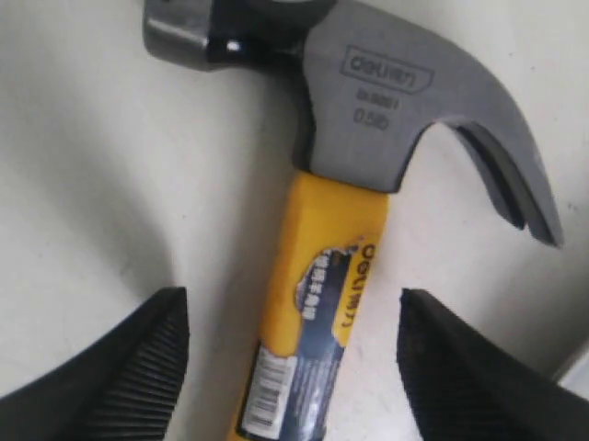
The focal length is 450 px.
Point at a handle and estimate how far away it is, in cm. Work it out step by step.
Position in the image: (334, 220)
Edge pixels: (265, 306), (350, 328)
Size in pixels = sqrt((350 - 265)**2 + (328 - 306)**2) = 88 px
Physical size ~ 2.2 cm
Depth = focal length * physical size / size in pixels = 450 * 2.2 / 88 = 11.3 cm
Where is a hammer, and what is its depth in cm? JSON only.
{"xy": [375, 78], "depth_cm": 9.6}
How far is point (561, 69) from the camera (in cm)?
12.2
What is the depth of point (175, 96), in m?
0.111
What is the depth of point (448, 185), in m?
0.125
